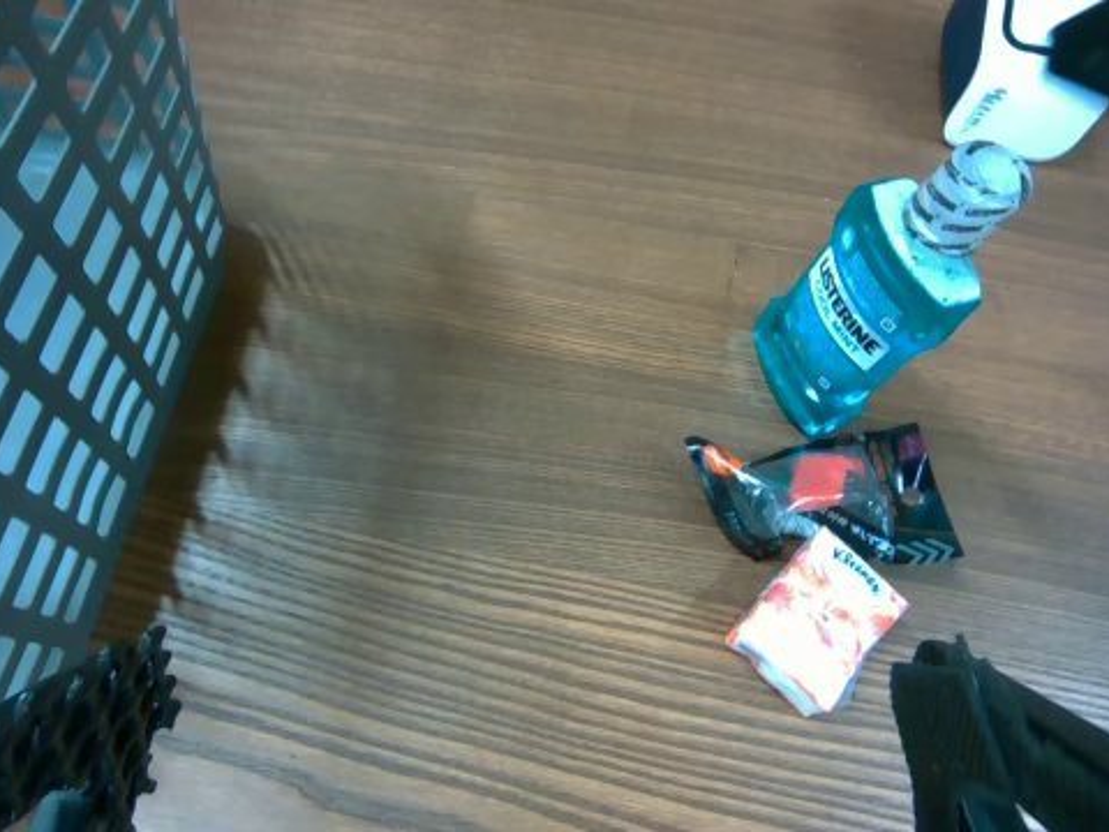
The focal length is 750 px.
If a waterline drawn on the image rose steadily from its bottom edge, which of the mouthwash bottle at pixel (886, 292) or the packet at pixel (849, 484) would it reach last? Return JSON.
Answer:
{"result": "the mouthwash bottle"}
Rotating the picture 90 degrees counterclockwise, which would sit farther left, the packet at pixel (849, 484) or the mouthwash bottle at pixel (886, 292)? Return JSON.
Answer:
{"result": "the mouthwash bottle"}
